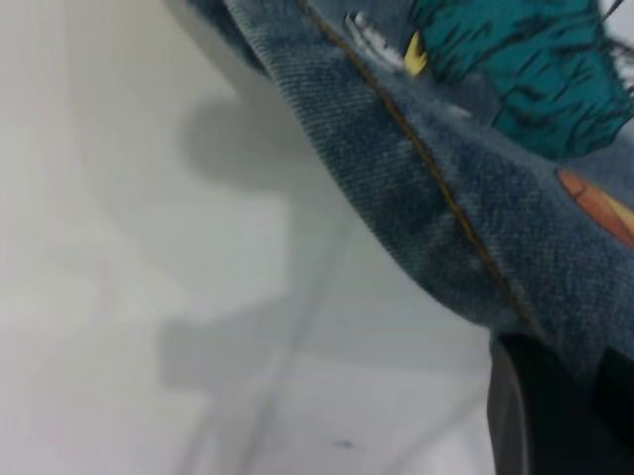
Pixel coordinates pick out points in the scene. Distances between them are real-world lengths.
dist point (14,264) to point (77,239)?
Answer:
roughly 22 mm
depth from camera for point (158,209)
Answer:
roughly 206 mm
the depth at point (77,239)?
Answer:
roughly 205 mm
